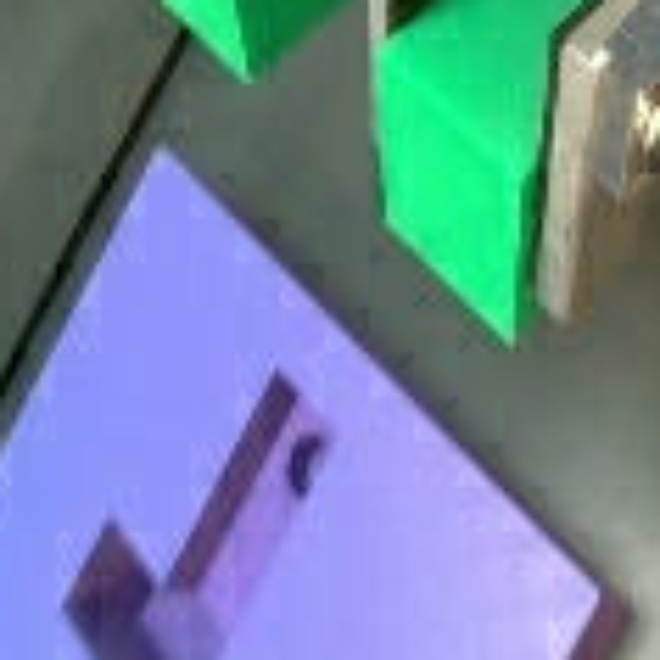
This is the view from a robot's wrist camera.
| depth gap the spot at pixel (13, 528) vs the spot at pixel (646, 394) | 0.064 m. |
| depth gap the spot at pixel (478, 601) vs the spot at pixel (606, 36) | 0.158 m. |
| depth gap the spot at pixel (567, 489) vs the spot at pixel (427, 114) | 0.177 m. |
| est. distance the spot at pixel (13, 528) to the spot at pixel (646, 394) | 0.256 m. |
| spatial distance the spot at pixel (606, 36) to the spot at pixel (427, 114) | 0.035 m. |
| the spot at pixel (254, 343) depth (from camera) | 0.334 m. |
| spatial distance the spot at pixel (567, 489) to the spot at pixel (254, 343) | 0.124 m. |
